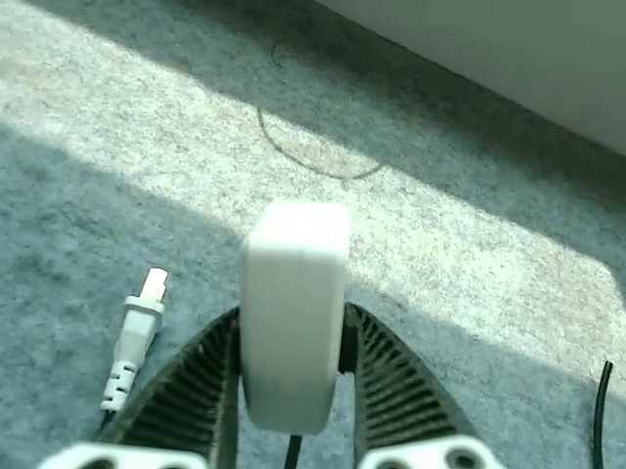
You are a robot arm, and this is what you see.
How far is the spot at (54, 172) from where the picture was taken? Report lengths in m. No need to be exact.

I'd say 0.21 meters.

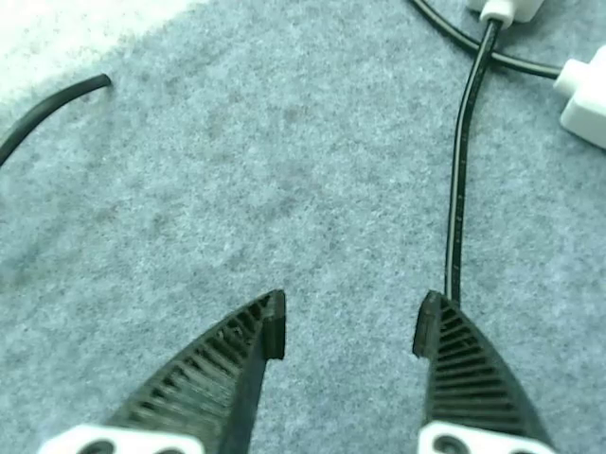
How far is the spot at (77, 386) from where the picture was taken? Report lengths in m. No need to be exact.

I'd say 0.15 meters.

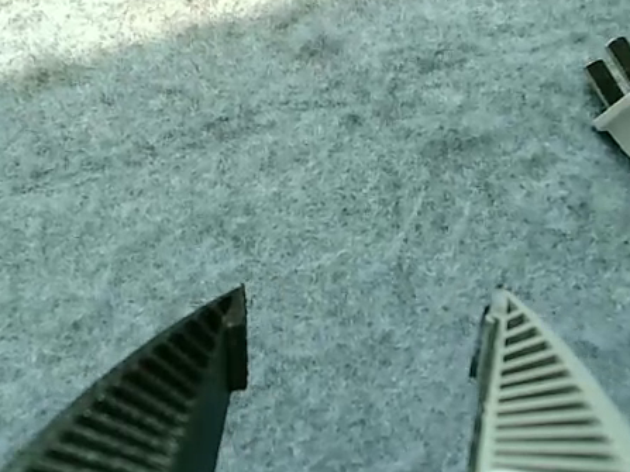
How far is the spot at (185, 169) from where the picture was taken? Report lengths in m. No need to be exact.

I'd say 0.18 meters.

